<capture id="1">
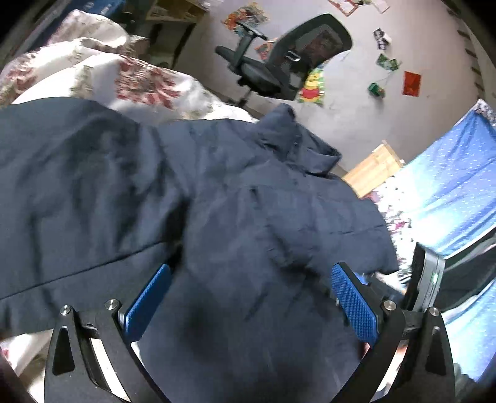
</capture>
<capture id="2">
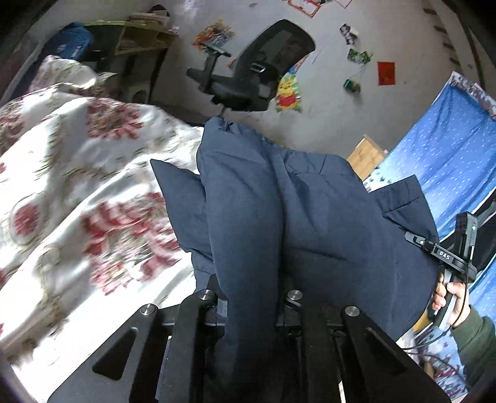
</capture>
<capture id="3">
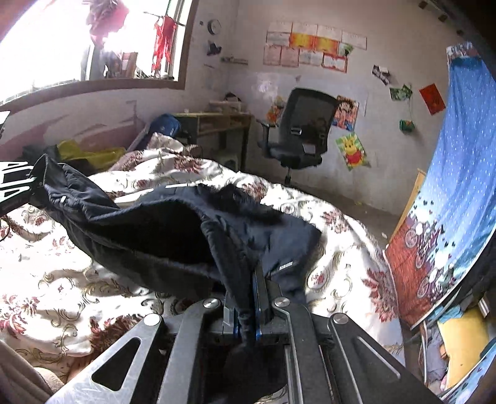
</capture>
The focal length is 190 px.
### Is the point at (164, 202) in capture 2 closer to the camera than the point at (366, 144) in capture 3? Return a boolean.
true

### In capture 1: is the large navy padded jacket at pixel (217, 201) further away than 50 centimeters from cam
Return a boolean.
false

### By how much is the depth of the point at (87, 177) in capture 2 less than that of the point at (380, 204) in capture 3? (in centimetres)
165.7 centimeters

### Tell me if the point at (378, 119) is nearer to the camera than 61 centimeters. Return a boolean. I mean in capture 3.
false

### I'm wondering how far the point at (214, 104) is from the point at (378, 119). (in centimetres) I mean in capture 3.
about 177.6 centimeters

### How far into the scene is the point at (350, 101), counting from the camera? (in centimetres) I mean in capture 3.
about 152.1 centimeters

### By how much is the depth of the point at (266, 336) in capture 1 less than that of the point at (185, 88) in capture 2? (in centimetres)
129.9 centimeters

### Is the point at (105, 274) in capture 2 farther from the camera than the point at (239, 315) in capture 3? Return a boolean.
true

